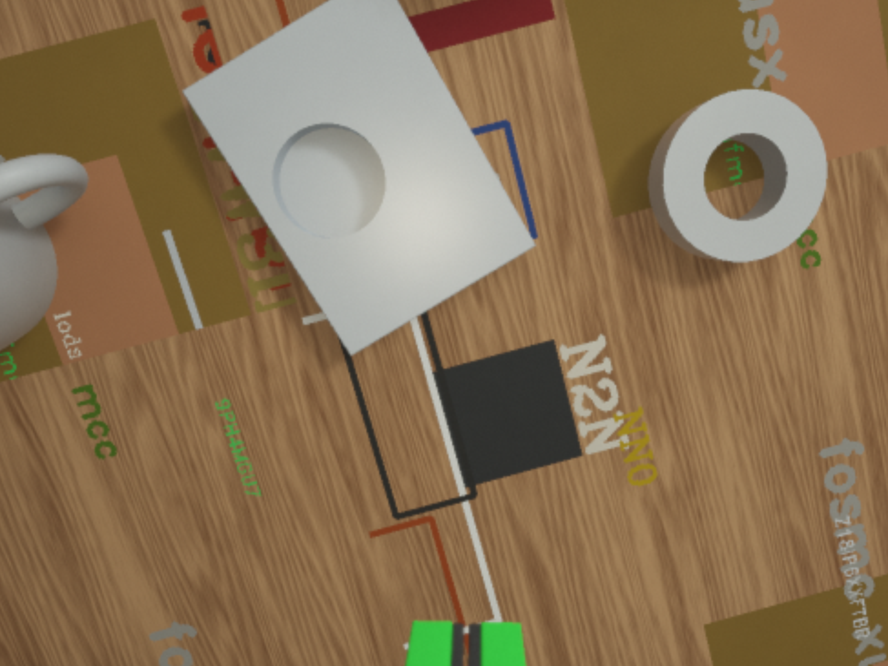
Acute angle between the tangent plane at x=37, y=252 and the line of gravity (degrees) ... 8
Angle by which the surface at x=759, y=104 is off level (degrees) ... 0
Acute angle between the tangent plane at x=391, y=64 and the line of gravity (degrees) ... 90
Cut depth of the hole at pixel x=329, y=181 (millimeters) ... 12
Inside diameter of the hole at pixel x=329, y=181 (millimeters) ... 41
